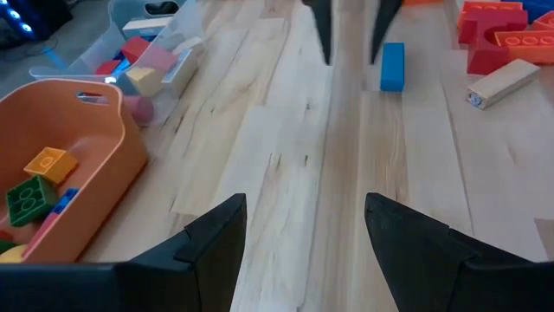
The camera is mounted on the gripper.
Q: Sideways adjustment for the green block at 31,198, in mm?
A: Left 252 mm.
